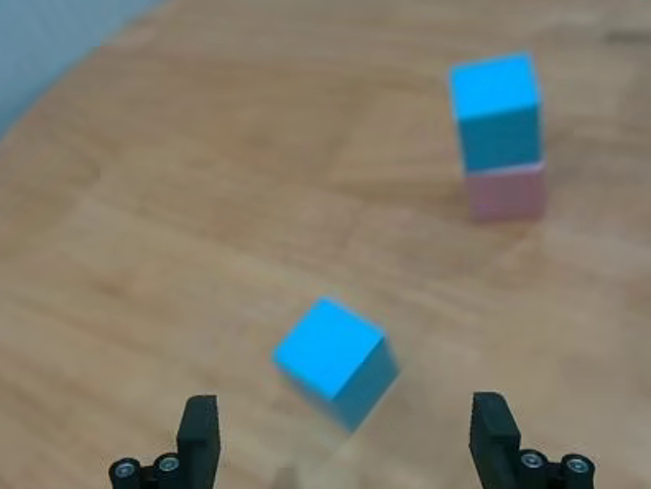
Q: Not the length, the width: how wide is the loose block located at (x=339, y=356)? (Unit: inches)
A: About 1.6 in
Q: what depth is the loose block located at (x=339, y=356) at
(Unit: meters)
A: About 0.223 m
